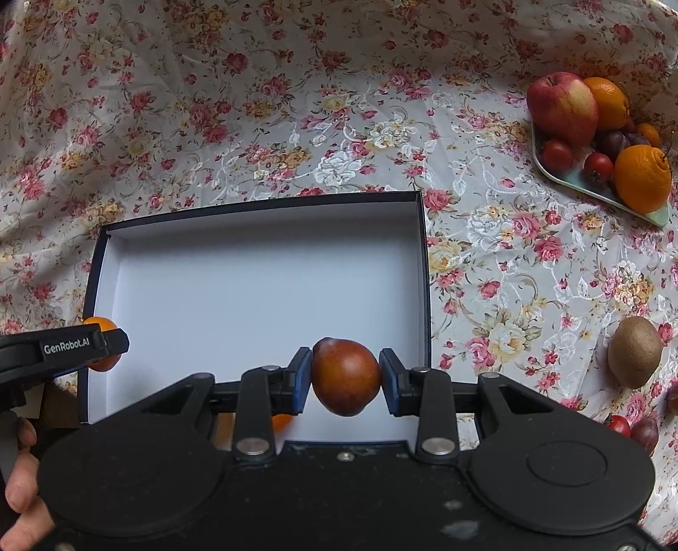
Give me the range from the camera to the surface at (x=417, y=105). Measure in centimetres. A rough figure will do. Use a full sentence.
The distance between the lens and the surface at (x=417, y=105) is 30 cm.

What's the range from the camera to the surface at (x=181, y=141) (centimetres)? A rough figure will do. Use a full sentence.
The depth of the surface at (x=181, y=141) is 31 cm.

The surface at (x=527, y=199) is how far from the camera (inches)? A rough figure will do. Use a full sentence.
The camera sees the surface at (x=527, y=199) at a depth of 9 in.

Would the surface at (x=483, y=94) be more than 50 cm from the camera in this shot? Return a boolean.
False

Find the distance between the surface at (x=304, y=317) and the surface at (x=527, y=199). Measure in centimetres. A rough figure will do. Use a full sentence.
Measured in 3D, the distance from the surface at (x=304, y=317) to the surface at (x=527, y=199) is 22 cm.

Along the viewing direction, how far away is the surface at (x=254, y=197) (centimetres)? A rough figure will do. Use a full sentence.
The surface at (x=254, y=197) sits 29 cm from the camera.

